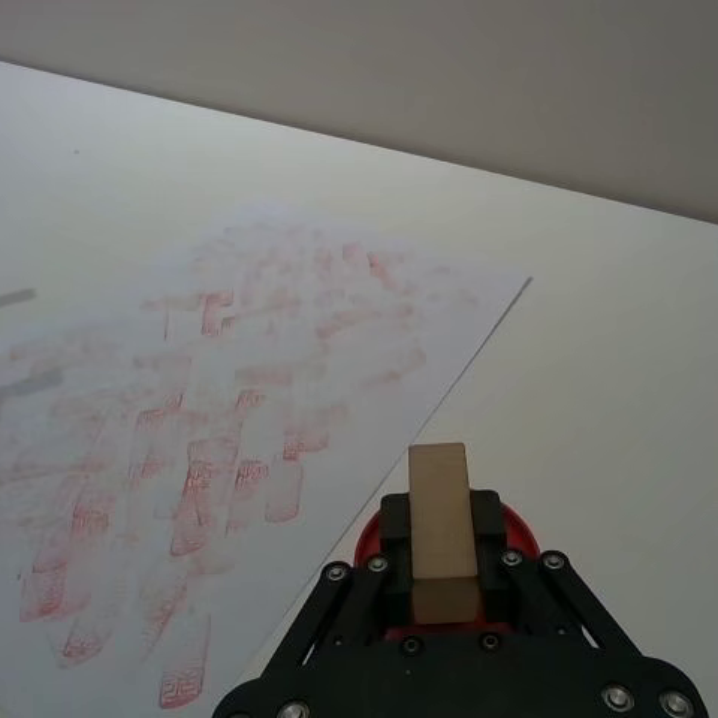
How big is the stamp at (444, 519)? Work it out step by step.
Physical size ~ 4.8 cm
Edge pixels: (442, 443), (447, 622)
Size in the image = sqrt((447 - 442)**2 + (622 - 443)**2) = 179 px
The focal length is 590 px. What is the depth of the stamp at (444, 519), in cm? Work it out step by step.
Distance = focal length * physical size / size in the image = 590 * 4.8 / 179 = 15.8 cm
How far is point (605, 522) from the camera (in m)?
0.22
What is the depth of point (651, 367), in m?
0.30
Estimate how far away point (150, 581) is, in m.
0.20
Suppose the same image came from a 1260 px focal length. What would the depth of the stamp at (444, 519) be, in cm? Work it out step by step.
Distance = focal length * physical size / size in the image = 1260 * 4.8 / 179 = 33.8 cm
